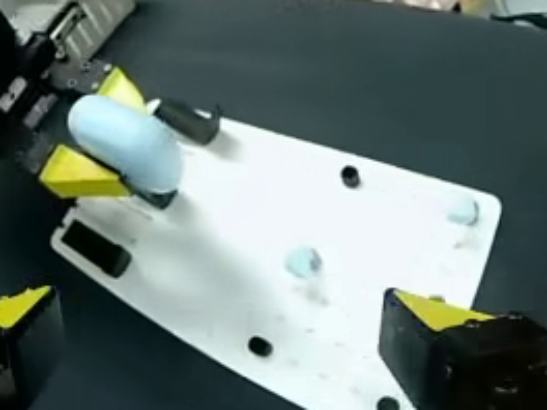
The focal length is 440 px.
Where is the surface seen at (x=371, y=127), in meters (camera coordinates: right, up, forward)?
(0.072, 0.055, 0.310)

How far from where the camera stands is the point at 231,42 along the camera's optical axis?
1.314 ft

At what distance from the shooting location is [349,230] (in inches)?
10.58

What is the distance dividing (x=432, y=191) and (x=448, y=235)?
3.2 cm

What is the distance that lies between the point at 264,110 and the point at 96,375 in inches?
9.40

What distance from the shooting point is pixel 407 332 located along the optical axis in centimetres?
9.5

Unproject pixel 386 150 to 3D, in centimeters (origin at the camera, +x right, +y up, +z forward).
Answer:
(7.9, 3.7, 29.8)

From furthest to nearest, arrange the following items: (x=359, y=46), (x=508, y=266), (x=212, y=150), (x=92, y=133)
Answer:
1. (x=359, y=46)
2. (x=212, y=150)
3. (x=508, y=266)
4. (x=92, y=133)

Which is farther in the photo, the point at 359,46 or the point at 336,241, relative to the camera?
the point at 359,46

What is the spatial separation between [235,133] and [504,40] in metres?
0.241

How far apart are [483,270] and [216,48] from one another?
0.309 m

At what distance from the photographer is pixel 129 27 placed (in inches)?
18.46

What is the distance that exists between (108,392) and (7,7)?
2.181 feet

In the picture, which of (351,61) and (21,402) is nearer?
(21,402)

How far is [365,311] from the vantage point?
242 millimetres

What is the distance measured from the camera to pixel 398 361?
0.098 meters

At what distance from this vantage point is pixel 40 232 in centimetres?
34.4

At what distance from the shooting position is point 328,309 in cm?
24.9

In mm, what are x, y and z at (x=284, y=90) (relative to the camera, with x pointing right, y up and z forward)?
(10, 94, 351)

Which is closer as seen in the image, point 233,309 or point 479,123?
point 233,309

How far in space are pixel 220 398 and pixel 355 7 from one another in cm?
35.0

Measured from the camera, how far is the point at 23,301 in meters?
0.089

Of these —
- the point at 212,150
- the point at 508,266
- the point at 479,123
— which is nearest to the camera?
the point at 508,266
